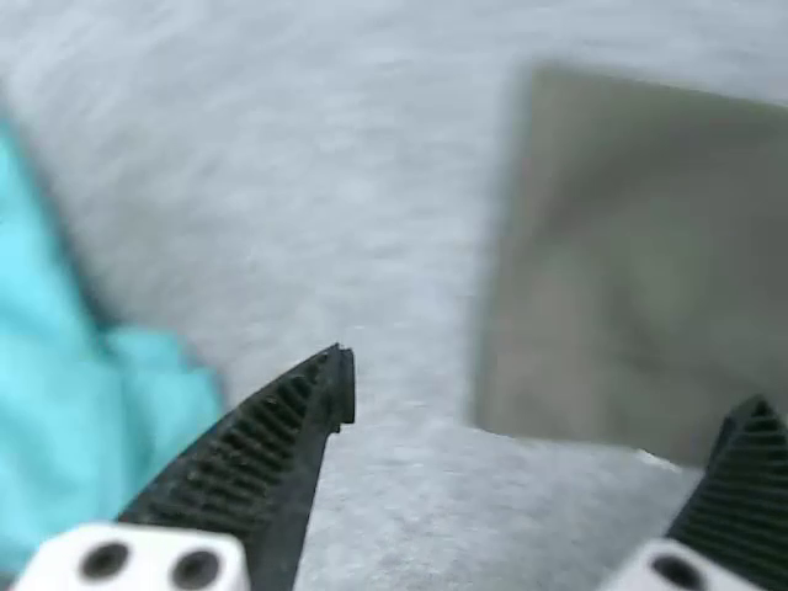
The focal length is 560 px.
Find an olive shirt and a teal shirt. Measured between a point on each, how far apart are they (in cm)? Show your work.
Olive shirt: pixel (628, 264), depth ≈ 24.5 cm
Teal shirt: pixel (74, 408), depth ≈ 24.9 cm
Gap across the image ≈ 25.2 cm
Depth gap = 24.9 − 24.5 = 0.4 cm
Distance = √(gap across the image² + depth gap²) = √(25.2² + 0.4²) = 25.2 cm
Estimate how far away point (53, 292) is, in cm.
24.4
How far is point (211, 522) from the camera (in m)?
0.082
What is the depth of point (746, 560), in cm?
7.6
